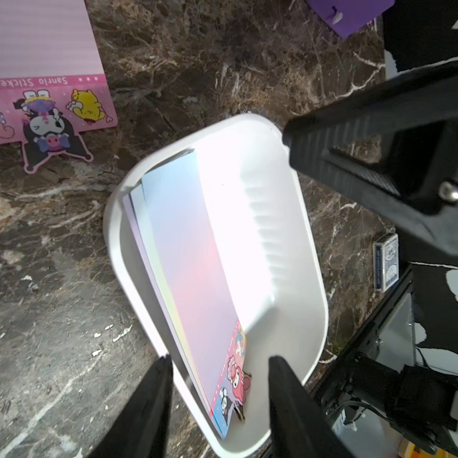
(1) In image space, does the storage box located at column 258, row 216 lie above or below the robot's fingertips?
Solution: Above.
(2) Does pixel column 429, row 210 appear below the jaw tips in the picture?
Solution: No.
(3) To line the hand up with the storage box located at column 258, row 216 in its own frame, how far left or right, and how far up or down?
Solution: Right: 4.6cm and down: 2.9cm.
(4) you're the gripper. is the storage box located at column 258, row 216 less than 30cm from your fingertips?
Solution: Yes.
